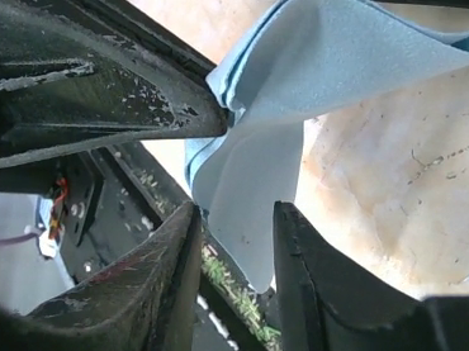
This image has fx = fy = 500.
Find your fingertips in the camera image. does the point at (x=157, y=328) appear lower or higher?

lower

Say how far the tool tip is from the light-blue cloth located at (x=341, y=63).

roughly 6.1 centimetres

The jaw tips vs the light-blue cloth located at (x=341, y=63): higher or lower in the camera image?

lower

